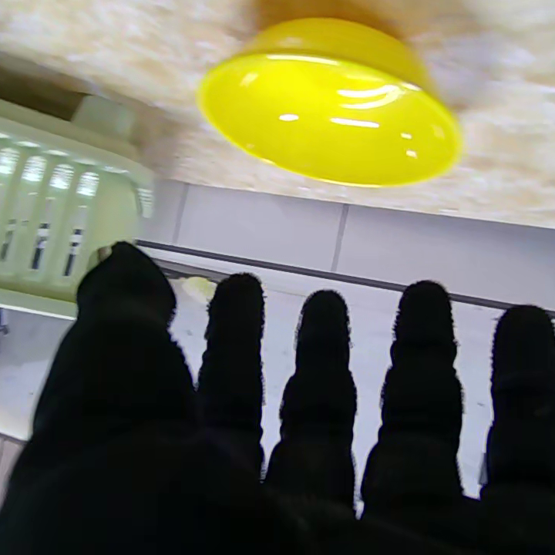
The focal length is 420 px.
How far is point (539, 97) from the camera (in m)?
0.236
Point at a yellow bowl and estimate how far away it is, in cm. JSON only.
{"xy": [321, 101], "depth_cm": 25.7}
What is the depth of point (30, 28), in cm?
27.8
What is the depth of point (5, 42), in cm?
30.4
